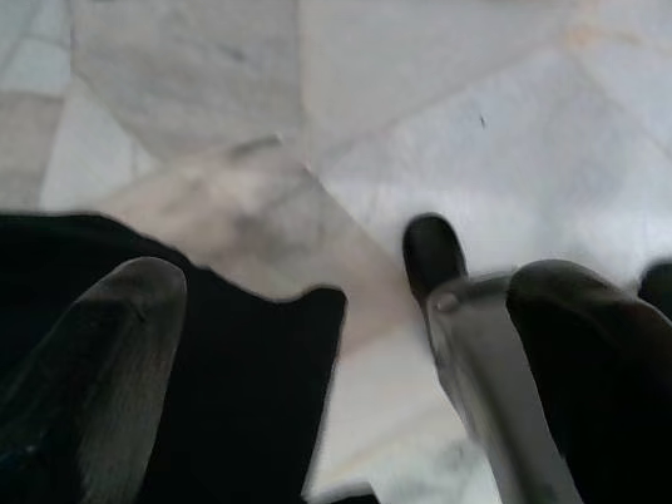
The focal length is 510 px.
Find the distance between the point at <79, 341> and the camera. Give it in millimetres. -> Around 64 mm
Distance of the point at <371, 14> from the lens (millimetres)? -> Around 630 mm
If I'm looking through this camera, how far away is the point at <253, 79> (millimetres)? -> Around 644 mm
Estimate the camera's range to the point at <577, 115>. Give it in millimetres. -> Around 614 mm
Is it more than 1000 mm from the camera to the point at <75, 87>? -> No
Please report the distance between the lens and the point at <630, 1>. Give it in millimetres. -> Around 608 mm
